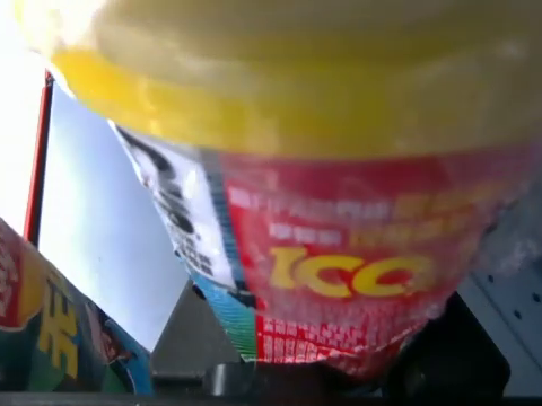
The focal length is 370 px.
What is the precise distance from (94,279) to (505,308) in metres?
0.28

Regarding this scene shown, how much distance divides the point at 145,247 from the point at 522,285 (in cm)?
25.2

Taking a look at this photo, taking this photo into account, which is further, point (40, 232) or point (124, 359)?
point (40, 232)

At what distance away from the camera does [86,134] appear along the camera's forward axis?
371 mm

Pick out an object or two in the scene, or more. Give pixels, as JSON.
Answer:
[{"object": "held can", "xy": [344, 226]}]

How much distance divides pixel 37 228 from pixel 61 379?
0.792 ft

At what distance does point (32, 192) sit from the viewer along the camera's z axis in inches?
12.91

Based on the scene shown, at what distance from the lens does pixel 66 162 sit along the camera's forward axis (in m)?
0.35

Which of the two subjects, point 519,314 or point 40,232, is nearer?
point 519,314

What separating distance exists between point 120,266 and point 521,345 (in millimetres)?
272

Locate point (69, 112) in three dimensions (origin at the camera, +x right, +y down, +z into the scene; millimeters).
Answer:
(-215, -97, 393)

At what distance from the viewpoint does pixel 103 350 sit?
141 mm

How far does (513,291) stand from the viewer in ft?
0.70

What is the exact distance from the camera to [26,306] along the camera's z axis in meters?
0.09

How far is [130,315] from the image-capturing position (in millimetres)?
253

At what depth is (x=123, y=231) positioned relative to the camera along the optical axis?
0.30 metres

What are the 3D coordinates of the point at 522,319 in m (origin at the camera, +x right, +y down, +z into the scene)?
(0.146, 0.068, 0.212)
